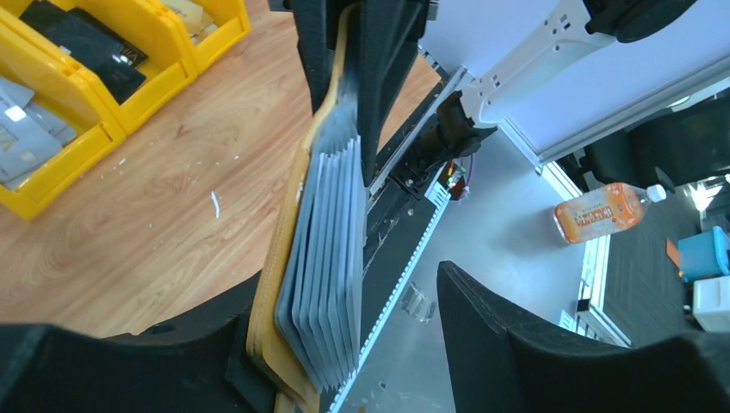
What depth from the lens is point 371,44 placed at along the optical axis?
0.124m

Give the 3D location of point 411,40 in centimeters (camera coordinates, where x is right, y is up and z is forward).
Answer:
(1.9, 7.8, 17.0)

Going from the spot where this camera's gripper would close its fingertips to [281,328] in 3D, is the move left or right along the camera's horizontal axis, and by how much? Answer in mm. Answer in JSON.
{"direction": "left", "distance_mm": 20}

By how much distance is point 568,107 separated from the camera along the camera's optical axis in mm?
797

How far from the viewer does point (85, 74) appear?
341mm

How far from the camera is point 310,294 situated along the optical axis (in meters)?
0.091

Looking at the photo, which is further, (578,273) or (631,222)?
(578,273)

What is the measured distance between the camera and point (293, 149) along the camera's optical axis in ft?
1.742

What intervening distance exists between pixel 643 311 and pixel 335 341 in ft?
10.814

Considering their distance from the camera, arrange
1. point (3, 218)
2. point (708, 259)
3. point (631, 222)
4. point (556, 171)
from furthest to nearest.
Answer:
point (708, 259)
point (556, 171)
point (631, 222)
point (3, 218)

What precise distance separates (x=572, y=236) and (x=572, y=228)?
0.072 ft

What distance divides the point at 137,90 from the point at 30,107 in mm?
96

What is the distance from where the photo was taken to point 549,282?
75.6 cm

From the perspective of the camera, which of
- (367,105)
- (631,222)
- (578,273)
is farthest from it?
(578,273)

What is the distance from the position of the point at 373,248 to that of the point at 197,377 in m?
0.485

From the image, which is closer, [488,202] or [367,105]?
[367,105]

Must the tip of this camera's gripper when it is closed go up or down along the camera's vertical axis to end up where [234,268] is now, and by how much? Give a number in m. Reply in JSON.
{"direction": "down", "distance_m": 0.049}

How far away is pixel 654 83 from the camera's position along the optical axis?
2.268 ft

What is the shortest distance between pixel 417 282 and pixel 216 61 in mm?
431

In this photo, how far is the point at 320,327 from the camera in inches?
3.52

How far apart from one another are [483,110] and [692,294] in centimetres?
381.9

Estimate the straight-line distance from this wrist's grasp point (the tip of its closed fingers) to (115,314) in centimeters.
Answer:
33.4

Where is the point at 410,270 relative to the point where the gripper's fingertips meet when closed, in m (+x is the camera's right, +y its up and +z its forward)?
(0.060, -0.073, 0.419)

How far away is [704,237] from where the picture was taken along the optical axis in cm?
334.4

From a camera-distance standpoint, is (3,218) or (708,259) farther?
(708,259)

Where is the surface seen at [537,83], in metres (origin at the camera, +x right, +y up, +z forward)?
(0.208, 0.159, 0.462)

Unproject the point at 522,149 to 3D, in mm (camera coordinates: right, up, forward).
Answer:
(356, 145, 876)
